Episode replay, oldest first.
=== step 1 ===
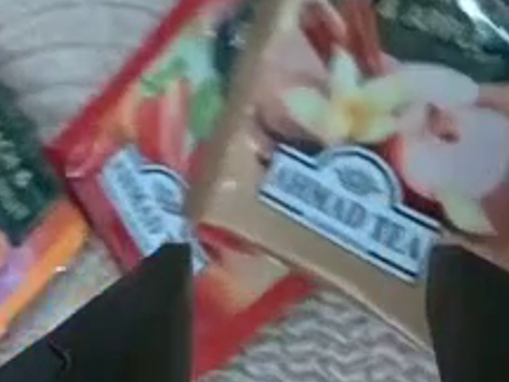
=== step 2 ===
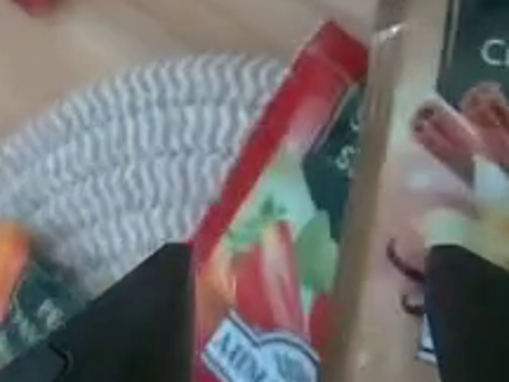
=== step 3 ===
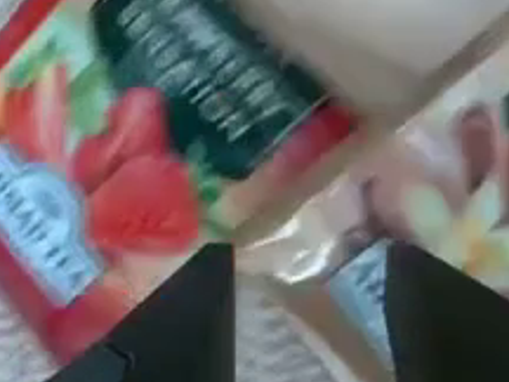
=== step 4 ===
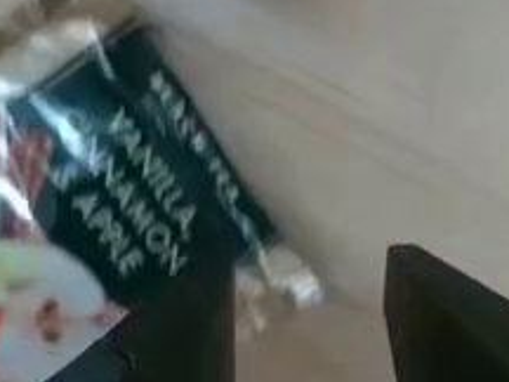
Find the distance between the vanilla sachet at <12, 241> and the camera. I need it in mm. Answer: 123
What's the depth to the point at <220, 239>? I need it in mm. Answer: 126
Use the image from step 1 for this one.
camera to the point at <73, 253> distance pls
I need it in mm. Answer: 179
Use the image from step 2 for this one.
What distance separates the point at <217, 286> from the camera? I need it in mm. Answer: 146
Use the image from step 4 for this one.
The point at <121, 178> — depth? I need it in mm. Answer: 123
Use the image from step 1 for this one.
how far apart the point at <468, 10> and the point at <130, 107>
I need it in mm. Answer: 76
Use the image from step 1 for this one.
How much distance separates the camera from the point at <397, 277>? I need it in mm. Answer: 140
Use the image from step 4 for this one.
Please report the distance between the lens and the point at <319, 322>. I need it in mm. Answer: 132
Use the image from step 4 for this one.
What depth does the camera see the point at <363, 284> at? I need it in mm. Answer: 131
